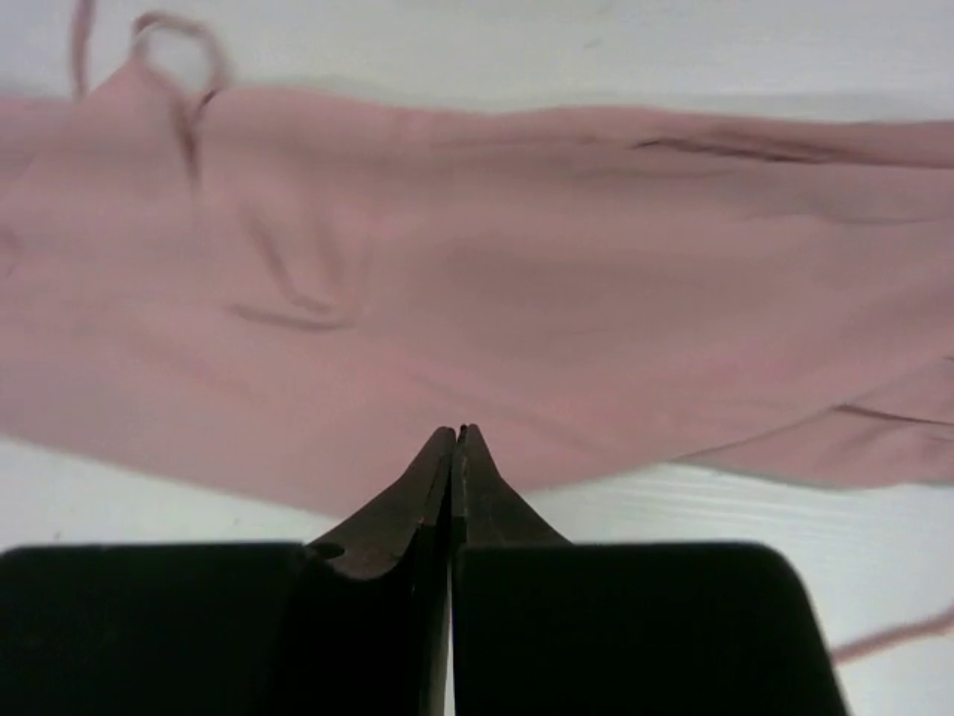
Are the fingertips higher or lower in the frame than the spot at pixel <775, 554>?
higher

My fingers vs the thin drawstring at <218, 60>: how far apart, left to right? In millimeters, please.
left 151

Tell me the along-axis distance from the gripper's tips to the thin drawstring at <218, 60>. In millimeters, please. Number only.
285

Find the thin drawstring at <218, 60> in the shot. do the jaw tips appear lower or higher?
lower

